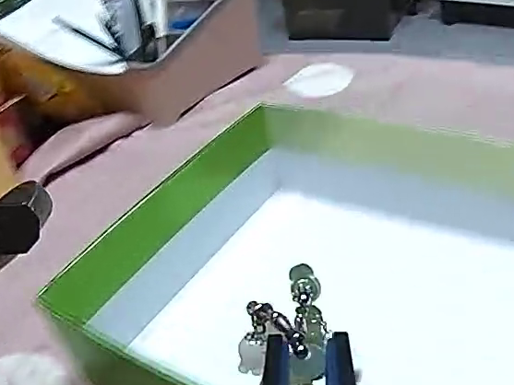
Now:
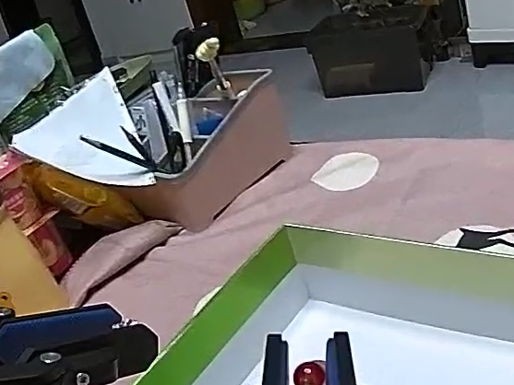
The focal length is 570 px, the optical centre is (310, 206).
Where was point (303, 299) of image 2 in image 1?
[272, 187]
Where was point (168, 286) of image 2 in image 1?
[127, 175]
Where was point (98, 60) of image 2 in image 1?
out of view
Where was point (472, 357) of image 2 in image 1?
[450, 249]
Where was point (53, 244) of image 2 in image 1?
[13, 131]
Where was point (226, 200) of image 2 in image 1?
[195, 99]
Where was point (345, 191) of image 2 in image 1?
[318, 96]
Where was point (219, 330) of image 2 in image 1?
[181, 207]
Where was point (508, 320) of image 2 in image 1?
[489, 212]
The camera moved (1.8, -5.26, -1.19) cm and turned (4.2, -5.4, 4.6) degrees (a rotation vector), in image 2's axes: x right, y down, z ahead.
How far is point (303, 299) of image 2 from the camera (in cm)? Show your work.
Match in image 1: (272, 187)
Lens distortion: small
Corrected for the turn = (272, 187) rotated by (-4.2, 5.4, -4.6) degrees = (326, 230)
Parallax in y = 230 - 299 = -69 px
Pixels from centre = 230 - 206 = 24 px
Depth = (focal length * move down - pixels from centre * move ahead) / parallax = (570 * (-5.26) - 24 * (-1.19)) / (-69) = (-2998.2 - (-28.56)) / (-69) = -2969.64 / (-69) = 43.0 cm
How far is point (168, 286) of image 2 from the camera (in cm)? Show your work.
Match in image 1: (127, 175)
Lens distortion: too large to triangulate
Estimated depth ~ 49.1 cm
